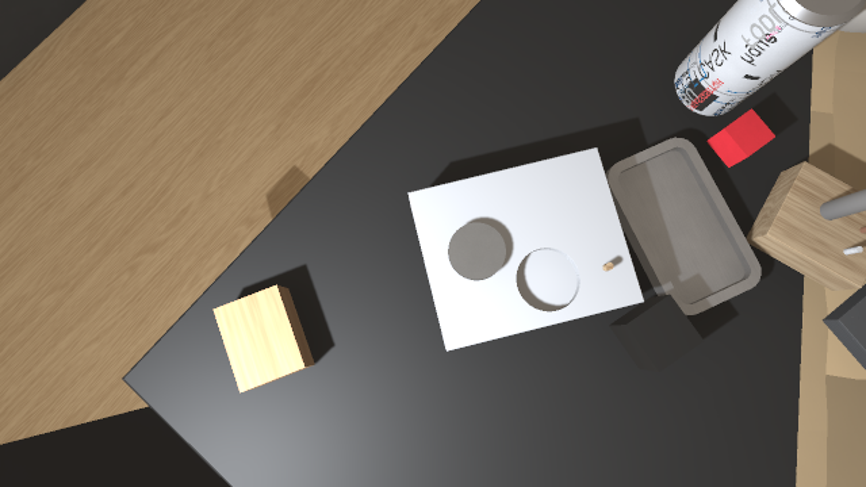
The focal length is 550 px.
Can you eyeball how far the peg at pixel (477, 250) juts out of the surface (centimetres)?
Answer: 0.7
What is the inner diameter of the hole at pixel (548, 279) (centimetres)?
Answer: 4.2
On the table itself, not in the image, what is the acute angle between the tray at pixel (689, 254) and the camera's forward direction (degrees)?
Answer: 22
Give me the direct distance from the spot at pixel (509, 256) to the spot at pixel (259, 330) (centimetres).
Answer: 17.6
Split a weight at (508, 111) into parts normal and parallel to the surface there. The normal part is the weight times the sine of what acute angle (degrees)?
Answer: 90
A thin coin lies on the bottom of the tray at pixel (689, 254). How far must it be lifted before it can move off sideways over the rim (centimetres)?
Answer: 0.8
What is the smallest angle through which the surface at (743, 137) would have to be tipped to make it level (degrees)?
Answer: 1
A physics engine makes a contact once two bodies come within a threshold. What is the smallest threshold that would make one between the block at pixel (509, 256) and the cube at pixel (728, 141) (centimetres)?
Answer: 10.0
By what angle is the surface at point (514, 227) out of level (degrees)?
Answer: 0
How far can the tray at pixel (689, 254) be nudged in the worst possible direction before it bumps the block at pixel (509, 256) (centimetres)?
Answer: 1.2
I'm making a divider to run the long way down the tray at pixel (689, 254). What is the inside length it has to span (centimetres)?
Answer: 10.8
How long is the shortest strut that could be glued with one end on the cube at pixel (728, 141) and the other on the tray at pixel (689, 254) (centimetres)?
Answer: 1.9
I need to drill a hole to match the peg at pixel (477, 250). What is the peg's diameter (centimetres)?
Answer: 3.8
